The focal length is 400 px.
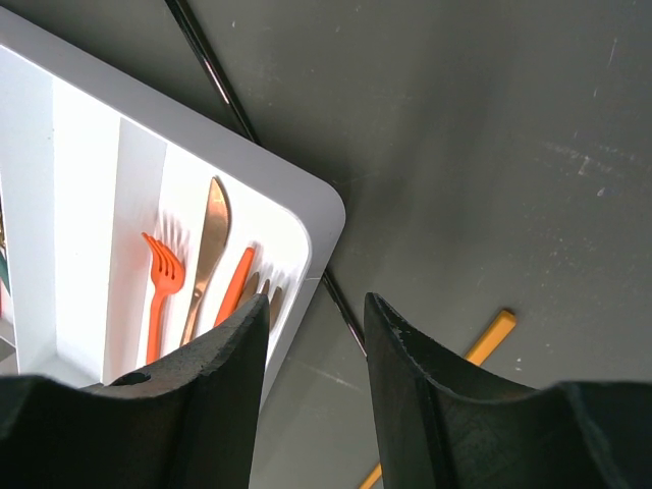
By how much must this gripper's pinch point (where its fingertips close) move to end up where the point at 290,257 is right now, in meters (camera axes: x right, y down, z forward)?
(-0.014, -0.015, 0.053)

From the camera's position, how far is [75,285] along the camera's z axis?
0.284 meters

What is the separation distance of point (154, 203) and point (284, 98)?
9.5 centimetres

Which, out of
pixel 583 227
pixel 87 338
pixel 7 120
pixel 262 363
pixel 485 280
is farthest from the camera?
pixel 87 338

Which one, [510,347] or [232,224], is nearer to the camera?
[510,347]

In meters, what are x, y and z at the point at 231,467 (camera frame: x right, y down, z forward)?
(-0.021, 0.048, 0.087)

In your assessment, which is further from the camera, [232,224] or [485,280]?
[232,224]

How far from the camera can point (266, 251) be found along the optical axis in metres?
0.206

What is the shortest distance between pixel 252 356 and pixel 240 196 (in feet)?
0.350

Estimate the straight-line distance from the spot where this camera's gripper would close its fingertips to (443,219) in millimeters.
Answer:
67

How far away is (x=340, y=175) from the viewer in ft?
0.594

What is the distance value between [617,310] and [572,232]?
1.51 inches

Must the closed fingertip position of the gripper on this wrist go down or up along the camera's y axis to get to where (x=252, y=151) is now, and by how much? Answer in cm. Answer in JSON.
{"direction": "up", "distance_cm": 6.2}

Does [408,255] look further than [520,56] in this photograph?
Yes

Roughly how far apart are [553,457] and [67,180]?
0.914 feet

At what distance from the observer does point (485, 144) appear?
15.4 cm

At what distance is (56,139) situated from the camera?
229mm

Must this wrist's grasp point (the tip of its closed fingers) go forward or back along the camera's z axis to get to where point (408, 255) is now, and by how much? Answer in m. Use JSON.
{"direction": "forward", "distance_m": 0.035}

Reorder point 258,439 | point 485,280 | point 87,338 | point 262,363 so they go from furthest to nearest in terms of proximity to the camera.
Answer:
point 87,338 > point 258,439 > point 485,280 > point 262,363

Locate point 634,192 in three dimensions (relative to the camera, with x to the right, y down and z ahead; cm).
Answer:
(11.1, -2.0, 14.2)

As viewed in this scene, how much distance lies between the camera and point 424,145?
0.162 meters

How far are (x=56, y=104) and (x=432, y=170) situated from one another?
0.675ft

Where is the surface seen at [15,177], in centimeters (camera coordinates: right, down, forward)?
(-17.7, -4.0, 22.5)

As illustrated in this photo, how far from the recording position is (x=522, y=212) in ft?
0.520

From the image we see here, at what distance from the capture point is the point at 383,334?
0.103 metres

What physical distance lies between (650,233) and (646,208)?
0.010m

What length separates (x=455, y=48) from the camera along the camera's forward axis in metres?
0.145
